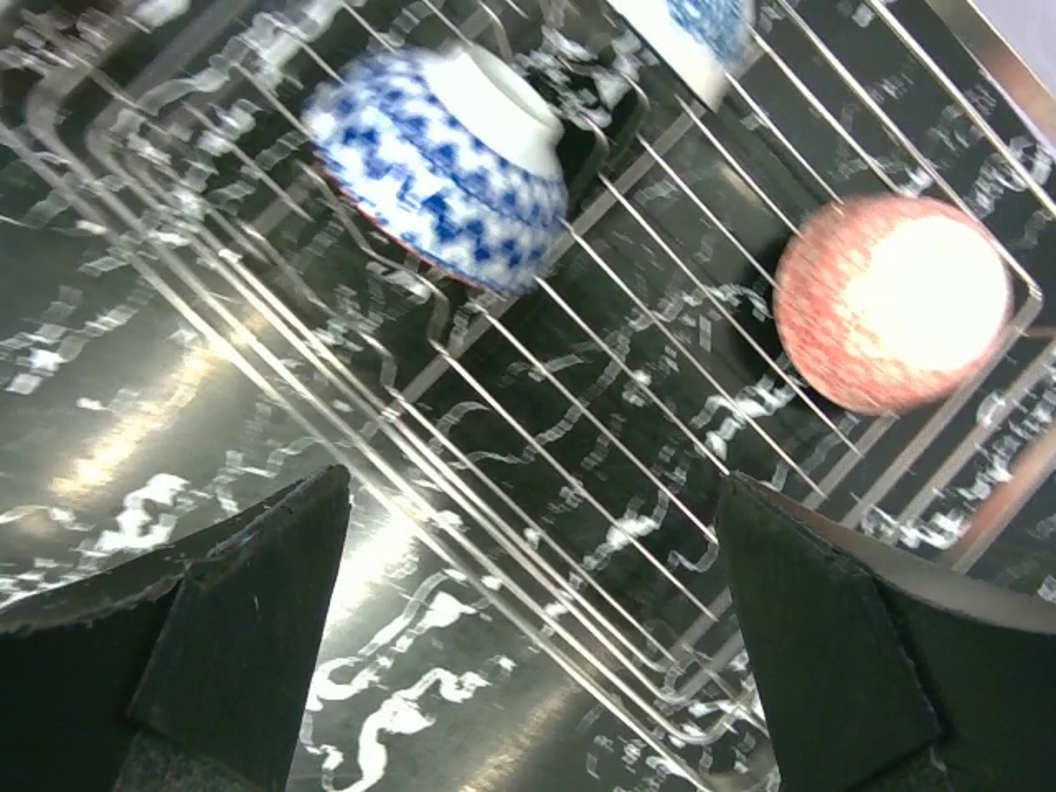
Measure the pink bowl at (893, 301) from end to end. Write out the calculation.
True span ~ 10.7 cm
Endpoints: (892, 195), (892, 411)
Span in the image = 411 - 195 = 216 px
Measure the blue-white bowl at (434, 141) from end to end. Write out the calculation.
True span ~ 10.1 cm
Endpoints: (351, 64), (551, 244)
Span in the image = sqrt((551 - 351)**2 + (244 - 64)**2) = 269 px
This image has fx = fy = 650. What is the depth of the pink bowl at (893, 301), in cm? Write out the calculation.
Distance = focal length * true span / span in the image = 650 * 10.7 / 216 = 32.2 cm
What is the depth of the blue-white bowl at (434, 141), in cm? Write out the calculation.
Distance = focal length * true span / span in the image = 650 * 10.1 / 269 = 24.4 cm
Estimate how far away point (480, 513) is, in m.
0.349
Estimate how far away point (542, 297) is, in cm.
35.3
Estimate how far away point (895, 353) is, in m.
0.301
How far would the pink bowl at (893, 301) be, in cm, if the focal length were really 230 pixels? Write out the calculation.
Distance = focal length * true span / span in the image = 230 * 10.7 / 216 = 11.4 cm
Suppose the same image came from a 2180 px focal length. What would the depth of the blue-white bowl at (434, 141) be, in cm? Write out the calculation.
Distance = focal length * true span / span in the image = 2180 * 10.1 / 269 = 81.9 cm
